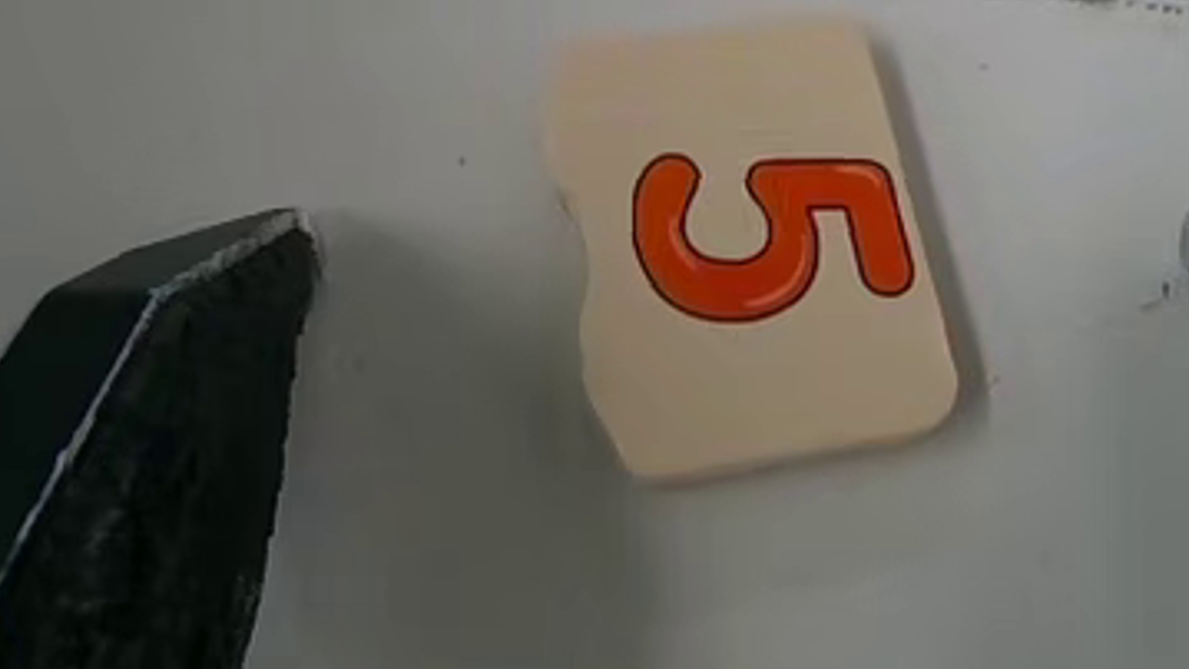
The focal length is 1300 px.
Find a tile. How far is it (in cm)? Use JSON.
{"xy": [760, 312], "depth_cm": 10.1}
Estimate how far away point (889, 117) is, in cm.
10.8
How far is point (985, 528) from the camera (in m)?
0.097
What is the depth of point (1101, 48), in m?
0.112
